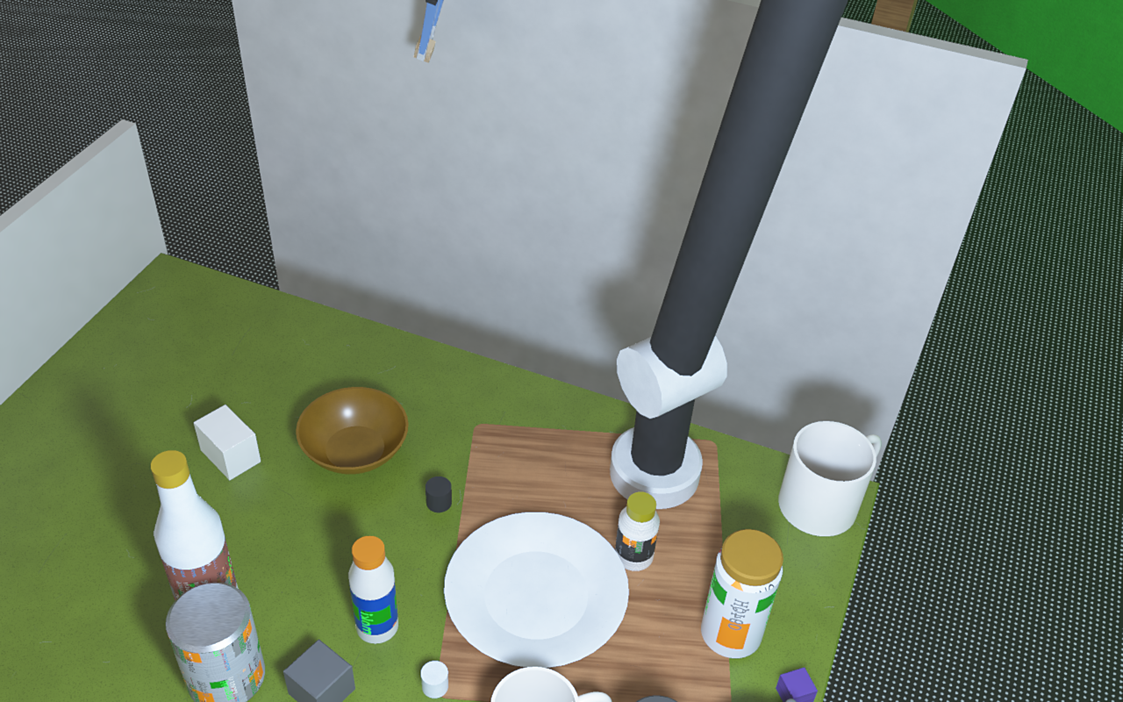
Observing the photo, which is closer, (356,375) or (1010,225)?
(356,375)

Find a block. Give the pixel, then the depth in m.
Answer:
(227, 441), 1.266 m

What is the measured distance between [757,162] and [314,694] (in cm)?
61.9

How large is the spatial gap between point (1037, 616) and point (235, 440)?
5.319 feet

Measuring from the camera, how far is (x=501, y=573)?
1.211 meters

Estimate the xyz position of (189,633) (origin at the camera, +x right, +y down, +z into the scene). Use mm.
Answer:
(-331, 252, 1024)

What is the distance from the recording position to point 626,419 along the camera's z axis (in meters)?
1.384

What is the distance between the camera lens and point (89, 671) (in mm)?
1113

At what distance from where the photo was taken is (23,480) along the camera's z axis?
1275 mm

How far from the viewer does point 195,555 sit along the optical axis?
1.055 m

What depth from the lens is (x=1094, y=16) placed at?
3.401m

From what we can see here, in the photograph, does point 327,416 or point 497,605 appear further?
point 327,416

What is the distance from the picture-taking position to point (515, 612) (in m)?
1.178

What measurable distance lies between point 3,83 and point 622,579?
290.6cm

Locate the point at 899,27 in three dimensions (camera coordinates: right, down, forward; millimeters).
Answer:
(595, -569, 2027)

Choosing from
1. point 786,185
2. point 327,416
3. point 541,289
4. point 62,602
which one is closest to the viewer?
point 62,602

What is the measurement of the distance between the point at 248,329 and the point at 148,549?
34.4 centimetres

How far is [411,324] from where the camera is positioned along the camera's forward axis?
187.5 cm
